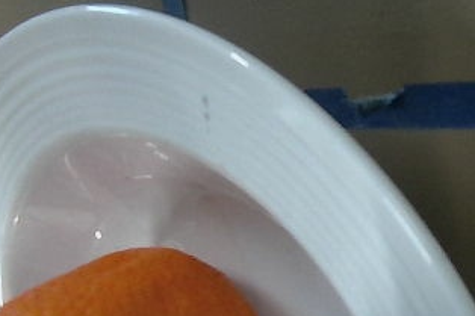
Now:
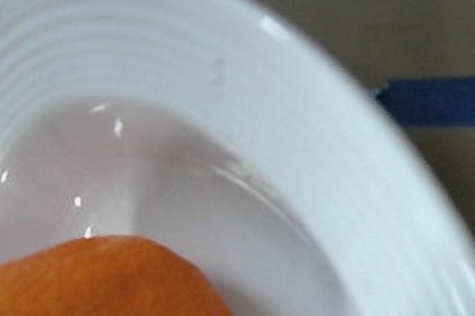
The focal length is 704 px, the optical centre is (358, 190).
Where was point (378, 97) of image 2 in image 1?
[393, 103]
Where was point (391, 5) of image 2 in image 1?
[406, 14]
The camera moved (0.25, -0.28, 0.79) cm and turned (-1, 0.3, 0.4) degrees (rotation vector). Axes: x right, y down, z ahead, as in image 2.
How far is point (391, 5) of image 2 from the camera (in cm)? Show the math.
Same point in image 1: (406, 14)
Lens distortion: small
With the camera's turn undone = (406, 14) rotated by (1, -0.3, -0.4) degrees = (401, 1)
Shift in x = 401 - 391 = 10 px
Pixels from centre = 401 - 358 = 43 px
Depth = (focal length × move right - pixels from centre × move ahead) / shift = (704 × 0.25 - 43 × 0.79) / 10 = (176 - 33.97) / 10 = 142.03 / 10 = 14.2 cm
